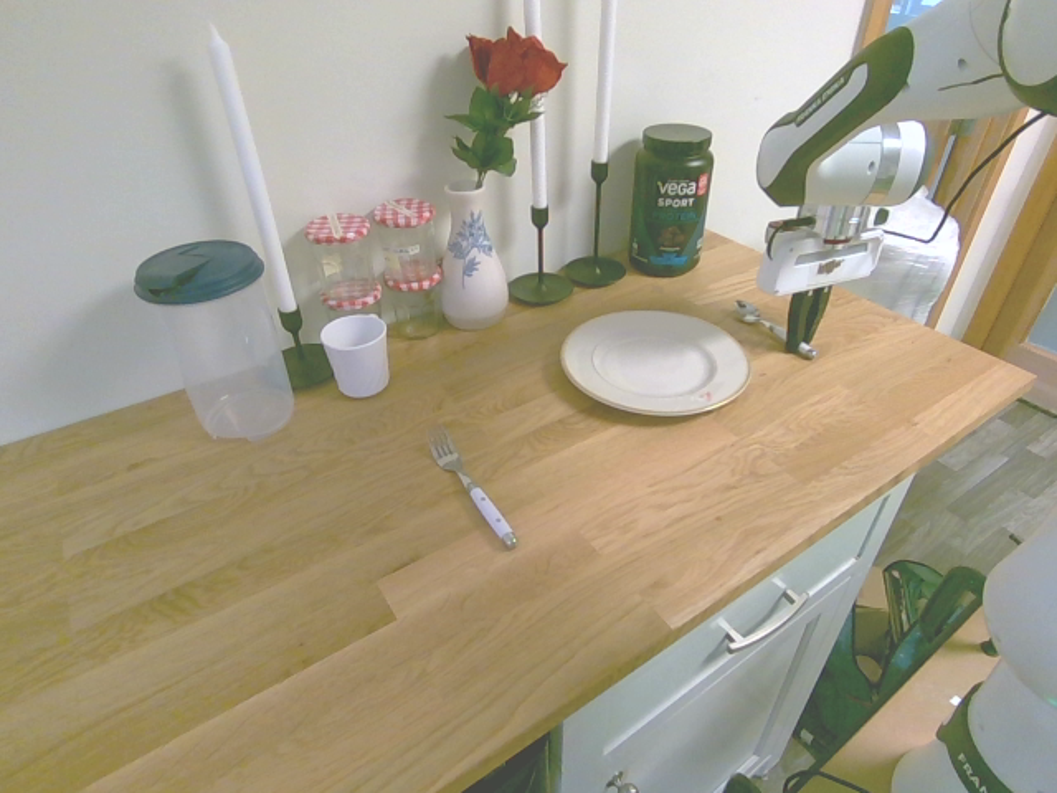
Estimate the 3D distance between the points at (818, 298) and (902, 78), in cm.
39.8
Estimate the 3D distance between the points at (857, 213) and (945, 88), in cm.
30.0
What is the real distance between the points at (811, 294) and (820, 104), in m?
0.314
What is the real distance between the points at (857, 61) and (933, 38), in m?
0.070
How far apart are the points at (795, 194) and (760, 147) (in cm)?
6.9
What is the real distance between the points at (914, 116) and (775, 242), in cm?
26.6
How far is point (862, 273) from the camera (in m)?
0.907
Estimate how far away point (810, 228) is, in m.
0.829
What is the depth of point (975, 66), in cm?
49.1
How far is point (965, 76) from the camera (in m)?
0.501
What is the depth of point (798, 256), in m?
0.834
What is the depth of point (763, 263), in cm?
83.8
